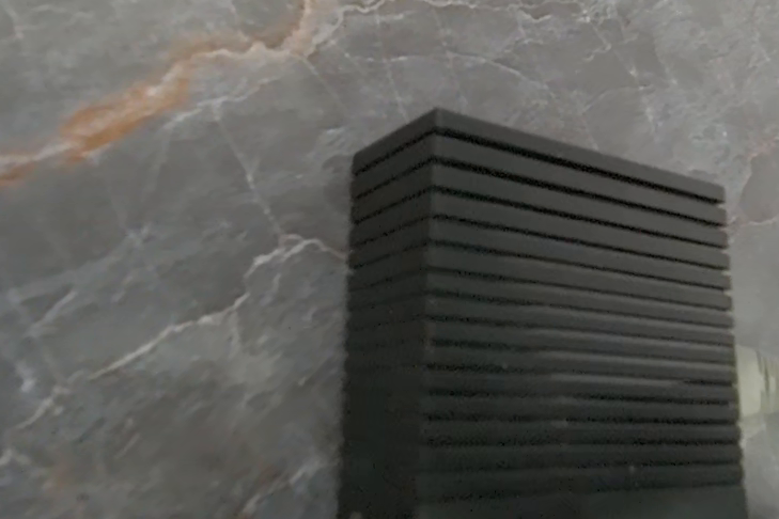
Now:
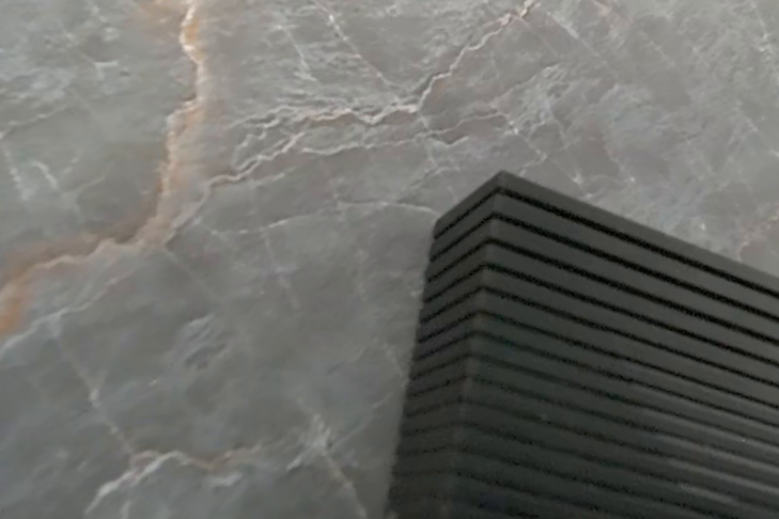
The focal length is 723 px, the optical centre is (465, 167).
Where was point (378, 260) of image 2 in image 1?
[478, 108]
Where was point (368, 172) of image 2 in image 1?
[470, 29]
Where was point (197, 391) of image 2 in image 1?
[332, 191]
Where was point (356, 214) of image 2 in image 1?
[461, 64]
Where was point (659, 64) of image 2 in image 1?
out of view
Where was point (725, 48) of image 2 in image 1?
out of view
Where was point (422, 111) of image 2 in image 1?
out of view
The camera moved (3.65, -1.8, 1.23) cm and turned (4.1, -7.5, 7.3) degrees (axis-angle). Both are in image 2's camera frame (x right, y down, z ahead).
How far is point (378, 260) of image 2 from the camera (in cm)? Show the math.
Same point in image 1: (478, 108)
Lens distortion: small
Corrected for the turn = (478, 108) rotated by (-4.1, 7.5, -7.3) degrees = (569, 152)
Parallax in x = 569 - 378 = 191 px
Pixels from centre = 569 - 465 = 104 px
Depth = (focal length * move right - pixels from centre * move ahead) / parallax = (723 * 3.65 - 104 * 1.23) / 191 = (2638.95 - 127.92) / 191 = 2511.03 / 191 = 13.1 cm
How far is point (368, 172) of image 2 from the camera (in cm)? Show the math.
Same point in image 1: (470, 29)
Lens distortion: small, but non-square pixels can throw off triangulation
Depth: about 13.8 cm
